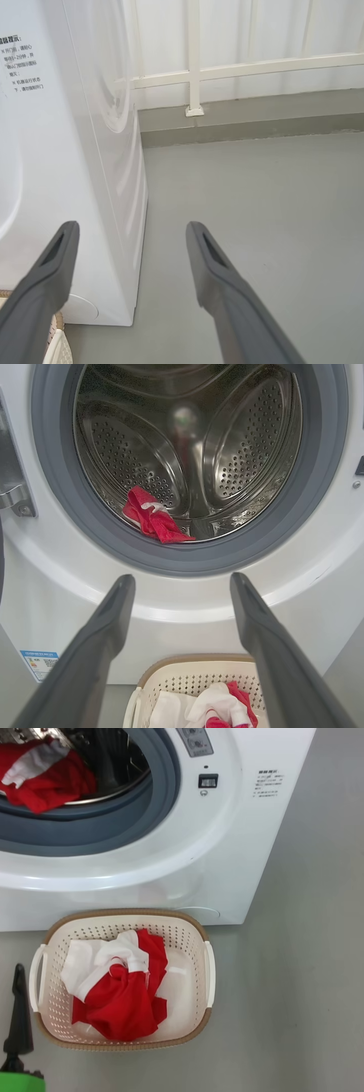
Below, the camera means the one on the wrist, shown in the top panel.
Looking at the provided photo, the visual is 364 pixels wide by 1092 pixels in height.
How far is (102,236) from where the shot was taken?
13.37 inches

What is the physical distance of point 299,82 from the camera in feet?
3.872

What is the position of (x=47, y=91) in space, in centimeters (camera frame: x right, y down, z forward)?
(-12.3, -8.4, 22.9)

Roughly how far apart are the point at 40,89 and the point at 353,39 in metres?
1.169

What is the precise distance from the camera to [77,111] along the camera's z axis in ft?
0.850

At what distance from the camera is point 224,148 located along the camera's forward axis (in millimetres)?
1018

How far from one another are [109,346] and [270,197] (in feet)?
1.805

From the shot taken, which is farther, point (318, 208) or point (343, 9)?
point (343, 9)

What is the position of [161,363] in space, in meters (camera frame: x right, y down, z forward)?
(-0.034, 0.305, 0.449)

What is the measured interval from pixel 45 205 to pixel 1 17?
0.201 metres

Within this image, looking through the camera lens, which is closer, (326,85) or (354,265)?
(354,265)

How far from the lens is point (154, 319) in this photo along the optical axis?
20.23 inches

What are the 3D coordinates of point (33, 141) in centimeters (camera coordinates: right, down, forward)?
(-15.3, -4.3, 25.6)

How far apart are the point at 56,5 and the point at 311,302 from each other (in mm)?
604

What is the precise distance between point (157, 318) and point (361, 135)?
2.963 ft

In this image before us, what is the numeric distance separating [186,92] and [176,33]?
0.221m

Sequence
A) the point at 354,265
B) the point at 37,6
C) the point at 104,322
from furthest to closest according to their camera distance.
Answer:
1. the point at 354,265
2. the point at 104,322
3. the point at 37,6

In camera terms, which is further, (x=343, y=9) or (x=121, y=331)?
(x=343, y=9)

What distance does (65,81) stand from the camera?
0.235 meters

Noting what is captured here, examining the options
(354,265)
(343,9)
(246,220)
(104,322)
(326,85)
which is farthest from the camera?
(326,85)

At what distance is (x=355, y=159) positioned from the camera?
90.9 centimetres

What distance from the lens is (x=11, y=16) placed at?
193 millimetres

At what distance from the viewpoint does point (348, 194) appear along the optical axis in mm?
785
